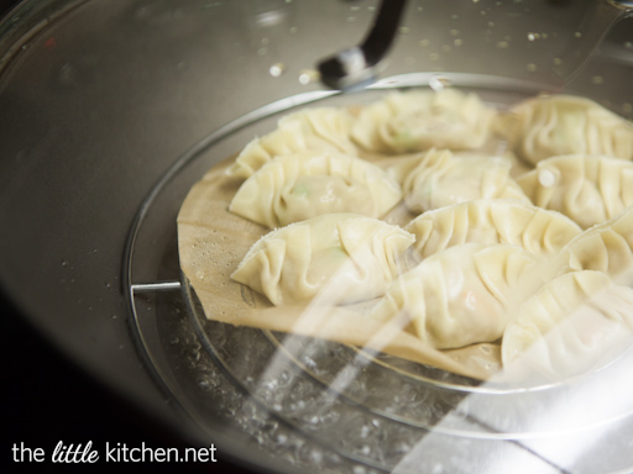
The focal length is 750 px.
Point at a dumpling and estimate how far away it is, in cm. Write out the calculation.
Position in the image: (325, 259)
Opposite edges: (231, 274), (413, 241)
Size in pixels = sqrt((413 - 231)^2 + (274 - 241)^2) = 185 px
Physical size: about 7.8 cm
Distance = focal length * physical size / size in pixels = 750 * 7.8 / 185 = 31.6 cm
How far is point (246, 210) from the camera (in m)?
0.362
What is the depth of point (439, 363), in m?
0.285
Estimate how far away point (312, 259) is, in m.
0.322
